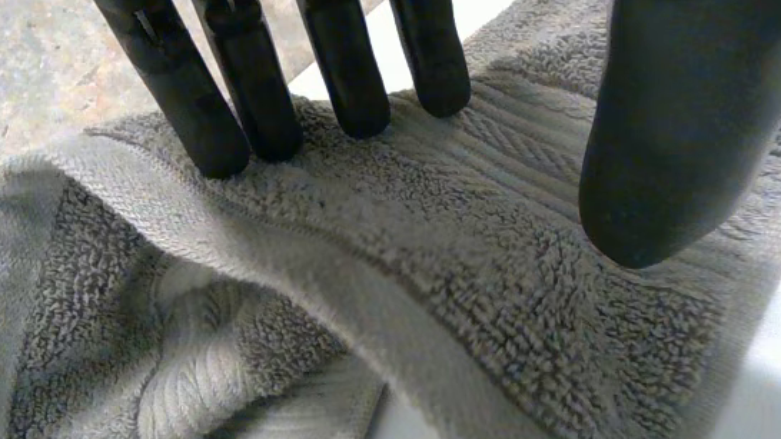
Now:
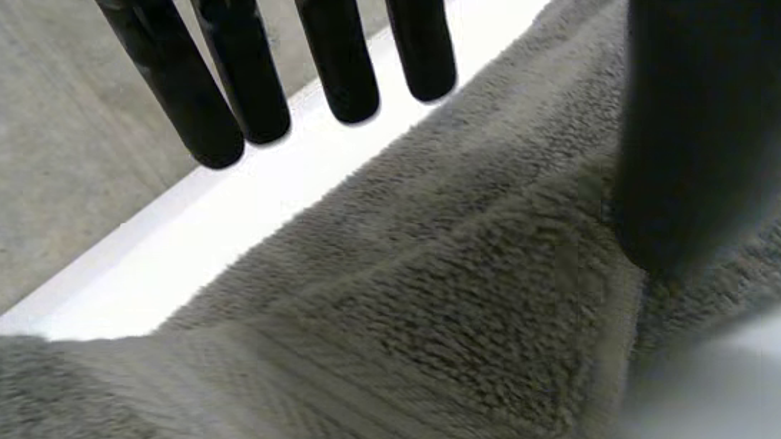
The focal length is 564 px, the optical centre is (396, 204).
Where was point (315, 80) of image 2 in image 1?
out of view
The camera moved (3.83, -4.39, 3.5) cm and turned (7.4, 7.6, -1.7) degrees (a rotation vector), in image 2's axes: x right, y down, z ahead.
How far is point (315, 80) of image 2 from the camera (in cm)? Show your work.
Match in image 1: out of view, so can't triangulate
Estimated depth ≈ 71.9 cm
